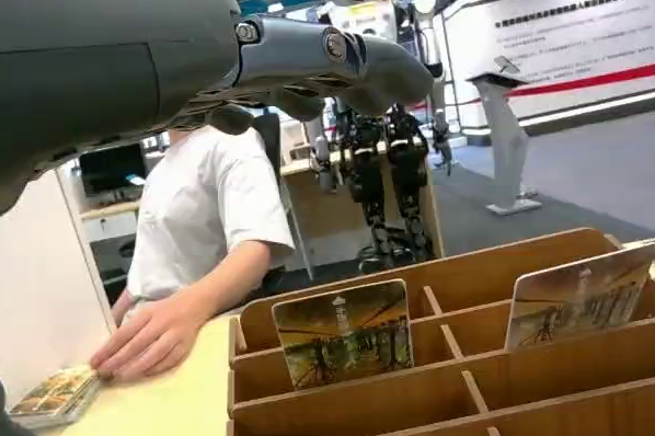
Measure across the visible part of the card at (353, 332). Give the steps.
Actual size ≈ 5.4 cm
Edges: (283, 347), (408, 322)
Apparent size = √((408 - 283)² + (347 - 322)²) = 127 px
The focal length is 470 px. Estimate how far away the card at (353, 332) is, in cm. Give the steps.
Distance from the camera = focal length · actual size / apparent size = 470 · 5.4 / 127 = 20.0 cm
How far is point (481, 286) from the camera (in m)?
0.24
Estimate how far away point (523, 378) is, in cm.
19.8
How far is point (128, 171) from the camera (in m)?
2.96
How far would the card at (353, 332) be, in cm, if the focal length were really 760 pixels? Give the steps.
Distance from the camera = focal length · actual size / apparent size = 760 · 5.4 / 127 = 32.3 cm
